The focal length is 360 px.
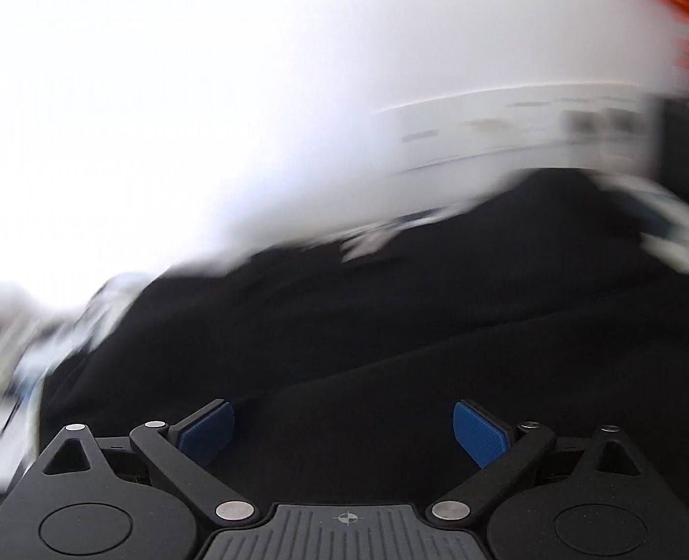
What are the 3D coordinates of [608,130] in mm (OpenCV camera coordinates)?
(333, -201, 350)

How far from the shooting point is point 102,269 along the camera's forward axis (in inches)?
19.14

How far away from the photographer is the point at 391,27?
0.317 m

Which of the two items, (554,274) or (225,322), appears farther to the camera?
(225,322)

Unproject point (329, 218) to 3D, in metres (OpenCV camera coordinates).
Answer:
(-0.018, -0.074, 0.438)

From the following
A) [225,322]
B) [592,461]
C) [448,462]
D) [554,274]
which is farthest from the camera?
[225,322]

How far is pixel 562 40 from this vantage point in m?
0.302

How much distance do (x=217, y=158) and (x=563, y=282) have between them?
0.383 metres

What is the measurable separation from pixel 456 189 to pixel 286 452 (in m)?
0.339

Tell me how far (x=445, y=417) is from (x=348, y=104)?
321mm

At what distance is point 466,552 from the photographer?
0.042m

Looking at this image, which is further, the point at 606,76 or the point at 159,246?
the point at 159,246

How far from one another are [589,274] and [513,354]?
10.5cm

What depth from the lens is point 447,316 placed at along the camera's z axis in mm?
291

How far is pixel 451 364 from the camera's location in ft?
0.822

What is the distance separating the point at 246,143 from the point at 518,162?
1.042ft

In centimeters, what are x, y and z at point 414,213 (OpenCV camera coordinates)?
(8.3, -8.0, 43.2)

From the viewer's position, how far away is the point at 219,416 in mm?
113

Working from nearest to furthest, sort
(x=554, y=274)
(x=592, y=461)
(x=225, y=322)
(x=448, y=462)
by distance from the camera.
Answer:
(x=592, y=461) < (x=448, y=462) < (x=554, y=274) < (x=225, y=322)

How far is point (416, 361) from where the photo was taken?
263 millimetres

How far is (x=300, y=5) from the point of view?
30.5 centimetres

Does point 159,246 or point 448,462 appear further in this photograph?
point 159,246

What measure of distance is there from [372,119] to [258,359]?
27.6cm
